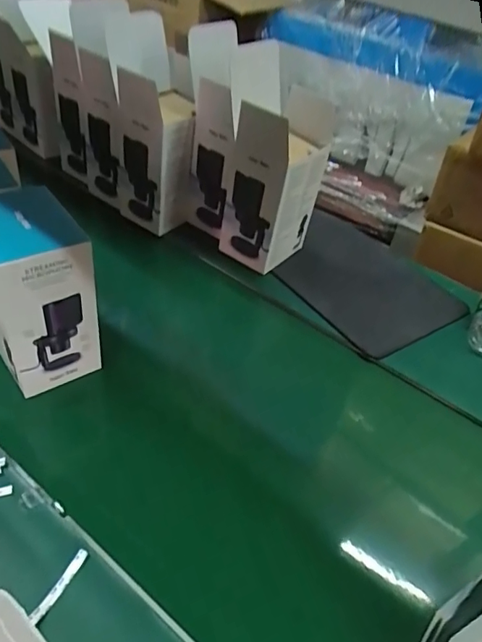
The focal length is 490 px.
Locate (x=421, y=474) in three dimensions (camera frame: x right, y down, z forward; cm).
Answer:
(53.3, 45.4, 145.1)

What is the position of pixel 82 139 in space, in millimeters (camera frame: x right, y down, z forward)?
(-348, -401, 1082)

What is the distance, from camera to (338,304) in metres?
1.028

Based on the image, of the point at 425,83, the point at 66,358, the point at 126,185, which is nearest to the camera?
the point at 66,358

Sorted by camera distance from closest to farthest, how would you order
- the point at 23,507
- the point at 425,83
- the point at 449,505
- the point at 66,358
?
the point at 23,507 < the point at 66,358 < the point at 425,83 < the point at 449,505

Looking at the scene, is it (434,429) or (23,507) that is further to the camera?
(434,429)

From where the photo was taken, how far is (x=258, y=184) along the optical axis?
0.856m

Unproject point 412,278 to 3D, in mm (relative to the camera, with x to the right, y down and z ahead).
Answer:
(356, -88, 1023)

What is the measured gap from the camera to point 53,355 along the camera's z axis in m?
0.673

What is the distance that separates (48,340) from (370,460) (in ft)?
3.807

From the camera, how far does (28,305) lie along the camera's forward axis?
0.595 m

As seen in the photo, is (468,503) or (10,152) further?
(468,503)

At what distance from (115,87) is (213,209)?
11.23 inches

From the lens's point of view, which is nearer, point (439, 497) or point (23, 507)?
point (23, 507)

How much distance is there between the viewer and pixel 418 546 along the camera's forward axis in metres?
1.482

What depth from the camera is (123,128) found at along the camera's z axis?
89.7 cm

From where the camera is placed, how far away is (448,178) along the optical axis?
101.1 cm

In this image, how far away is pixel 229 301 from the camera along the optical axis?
109.7cm

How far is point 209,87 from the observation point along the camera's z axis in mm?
807

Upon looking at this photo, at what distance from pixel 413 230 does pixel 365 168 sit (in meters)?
0.271

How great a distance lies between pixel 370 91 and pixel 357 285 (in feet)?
2.236

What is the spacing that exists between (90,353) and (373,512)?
1.201m

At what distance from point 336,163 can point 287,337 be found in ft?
2.299
